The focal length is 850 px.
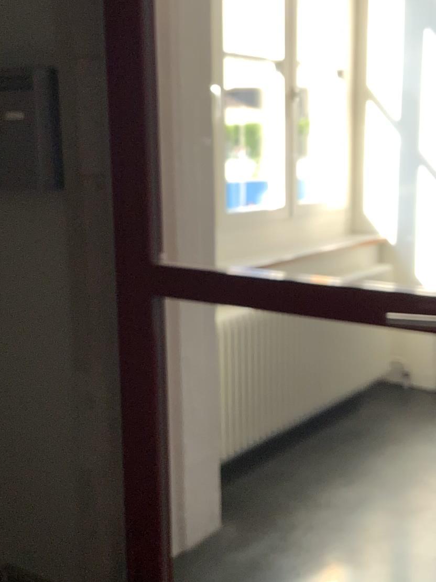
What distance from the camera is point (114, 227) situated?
2339 mm

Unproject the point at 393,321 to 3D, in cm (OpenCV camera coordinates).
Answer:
(39, 7, 188)

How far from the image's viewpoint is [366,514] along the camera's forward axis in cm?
325

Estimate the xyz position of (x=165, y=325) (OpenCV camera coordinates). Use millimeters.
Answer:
(-164, 109, 2695)

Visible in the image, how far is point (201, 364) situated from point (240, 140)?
57.8 inches

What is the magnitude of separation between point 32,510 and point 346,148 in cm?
292

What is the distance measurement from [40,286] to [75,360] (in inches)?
10.1

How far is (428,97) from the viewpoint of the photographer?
4.51m

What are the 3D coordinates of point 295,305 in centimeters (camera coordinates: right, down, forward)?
(18, 3, 201)

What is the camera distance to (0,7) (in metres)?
2.44

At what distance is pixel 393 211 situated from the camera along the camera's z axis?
4749 millimetres

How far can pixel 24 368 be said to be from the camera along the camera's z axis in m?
2.63

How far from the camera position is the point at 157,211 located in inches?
91.8

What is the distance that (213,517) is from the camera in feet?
10.3

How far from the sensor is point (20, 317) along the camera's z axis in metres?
2.60
